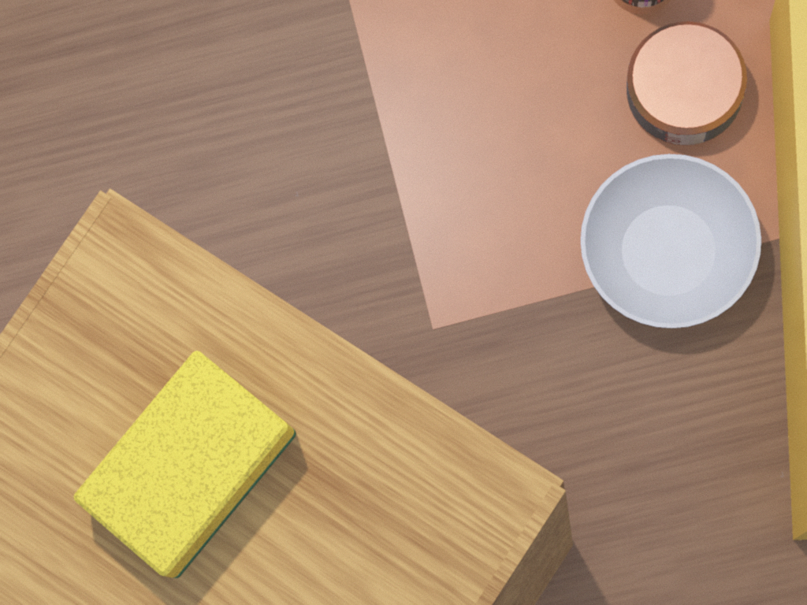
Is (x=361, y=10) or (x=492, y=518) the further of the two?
(x=361, y=10)

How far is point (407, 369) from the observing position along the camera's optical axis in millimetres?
1285

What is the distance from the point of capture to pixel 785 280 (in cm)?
124.4

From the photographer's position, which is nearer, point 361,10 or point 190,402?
point 190,402

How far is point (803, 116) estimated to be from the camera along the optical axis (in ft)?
3.834

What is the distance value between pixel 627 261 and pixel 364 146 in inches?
8.40

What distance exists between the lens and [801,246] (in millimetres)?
1152

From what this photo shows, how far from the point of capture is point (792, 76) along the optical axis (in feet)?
3.862

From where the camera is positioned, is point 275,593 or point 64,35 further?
point 64,35

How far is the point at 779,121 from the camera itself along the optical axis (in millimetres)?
1256

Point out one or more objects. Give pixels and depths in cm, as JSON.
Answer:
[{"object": "bowl", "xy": [671, 240], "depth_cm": 127.9}, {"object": "sponge", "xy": [184, 465], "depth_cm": 84.9}]

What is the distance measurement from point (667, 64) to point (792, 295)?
0.194 meters

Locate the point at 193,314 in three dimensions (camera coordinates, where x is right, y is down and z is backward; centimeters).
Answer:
(-10.6, 0.6, -89.4)

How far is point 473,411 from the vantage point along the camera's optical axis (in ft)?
4.179

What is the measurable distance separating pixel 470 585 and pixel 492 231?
0.484m

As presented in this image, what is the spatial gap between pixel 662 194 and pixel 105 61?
434mm

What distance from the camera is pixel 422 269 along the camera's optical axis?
1298 mm

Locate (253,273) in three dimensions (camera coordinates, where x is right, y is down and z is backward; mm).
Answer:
(-111, -21, -1311)
